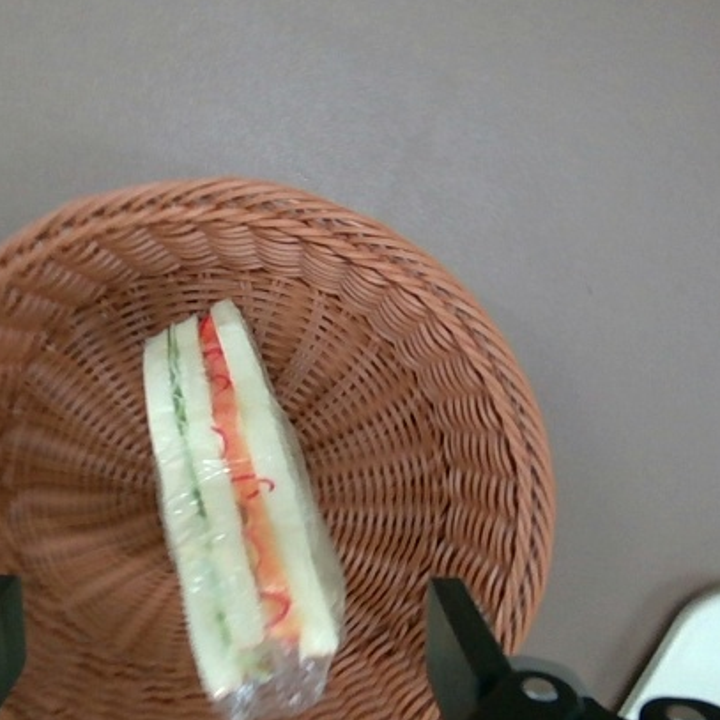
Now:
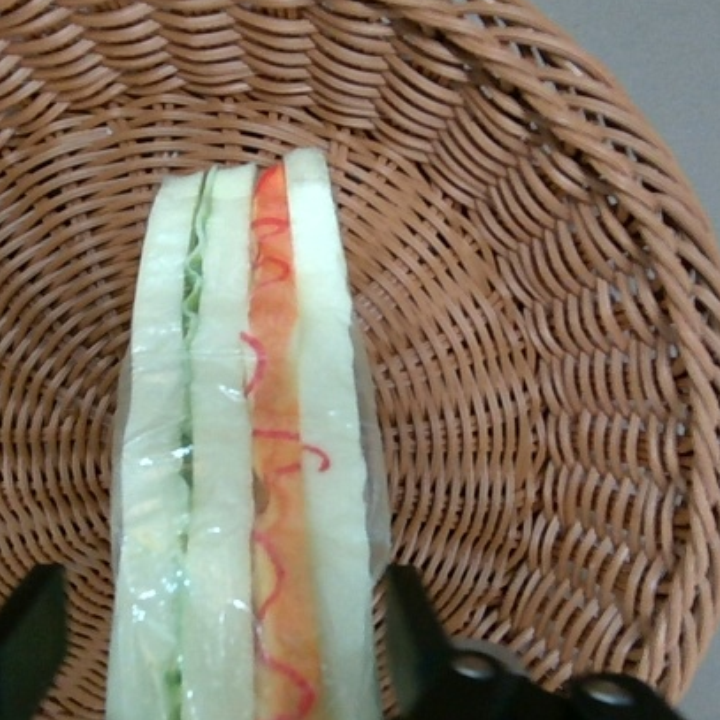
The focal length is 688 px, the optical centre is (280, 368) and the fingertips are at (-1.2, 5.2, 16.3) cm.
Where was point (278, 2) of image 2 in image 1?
[179, 230]
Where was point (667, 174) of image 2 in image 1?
[425, 265]
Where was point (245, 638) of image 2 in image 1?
[250, 586]
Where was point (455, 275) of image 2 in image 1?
[341, 337]
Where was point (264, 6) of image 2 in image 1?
[171, 233]
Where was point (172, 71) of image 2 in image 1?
[133, 271]
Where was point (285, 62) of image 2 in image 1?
[196, 251]
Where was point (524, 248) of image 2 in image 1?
[375, 311]
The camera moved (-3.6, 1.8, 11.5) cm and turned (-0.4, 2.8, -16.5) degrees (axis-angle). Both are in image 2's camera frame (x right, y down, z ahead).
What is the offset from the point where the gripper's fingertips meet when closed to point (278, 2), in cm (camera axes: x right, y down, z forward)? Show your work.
Same point in image 1: (179, 230)
Lens distortion: small
Corrected for the turn = (179, 230) rotated by (0.4, -2.8, 16.5) degrees = (189, 196)
Shift in y = 196 - 2 = 194 px
Pixels from centre = 196 - 368 = -172 px
Depth = (focal length × move down - pixels from centre × move ahead) / shift = (688 × 1.8 - (-172) × 11.5) / 194 = (1238.4 - (-1978)) / 194 = 3216.4 / 194 = 16.6 cm
Right of the camera = (x - centre x) × depth / focal length = (278 - 280) × 16.6 / 688 = 0.0 cm
Down from the camera = (y - centre y) × depth / focal length = (2 - 368) × 16.6 / 688 = -8.8 cm
Offset = (right, down, depth) - fingertips = (0.0, -8.8, 16.6) - (-1.2, 5.2, 16.3) = (1.2, -14.0, 0.3) cm
Between the fingers? no
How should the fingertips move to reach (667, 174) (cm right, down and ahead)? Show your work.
Same point in image 1: (425, 265)
Lens distortion: small
Corrected for the turn = (425, 265) rotated by (0.4, -2.8, 16.5) degrees = (414, 301)
Shift in x = 414 - 667 = -253 px
Pixels from centre = 414 - 280 = 134 px
Depth = (focal length × move right - pixels from centre × move ahead) / shift = (688 × (-3.6) - 134 × 11.5) / (-253) = (-2476.8 - 1541) / (-253) = -4017.8 / (-253) = 15.9 cm
Right of the camera = (x - centre x) × depth / focal length = (667 - 280) × 15.9 / 688 = 8.9 cm
Down from the camera = (y - centre y) × depth / focal length = (174 - 368) × 15.9 / 688 = -4.5 cm
Offset = (right, down, depth) - fingertips = (8.9, -4.5, 15.9) - (-1.2, 5.2, 16.3) = (10.1, -9.7, -0.4) cm
Between the fingers? no
